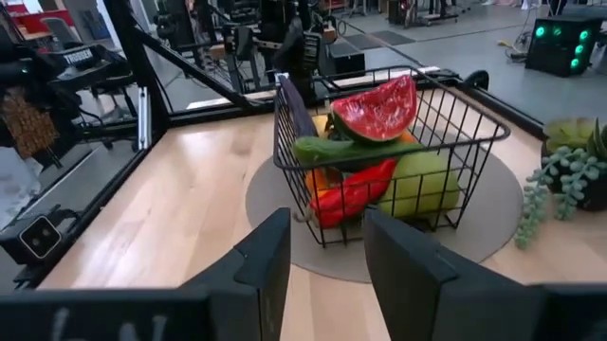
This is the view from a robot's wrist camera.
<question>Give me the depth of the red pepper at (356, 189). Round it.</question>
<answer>36cm</answer>
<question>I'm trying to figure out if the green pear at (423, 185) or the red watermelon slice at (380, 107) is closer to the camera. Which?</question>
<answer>the green pear</answer>
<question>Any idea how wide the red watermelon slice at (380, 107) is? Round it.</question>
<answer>7cm</answer>
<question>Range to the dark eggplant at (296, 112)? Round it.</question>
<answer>49cm</answer>
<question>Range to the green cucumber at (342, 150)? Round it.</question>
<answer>39cm</answer>
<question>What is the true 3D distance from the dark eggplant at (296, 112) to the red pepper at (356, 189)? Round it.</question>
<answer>19cm</answer>
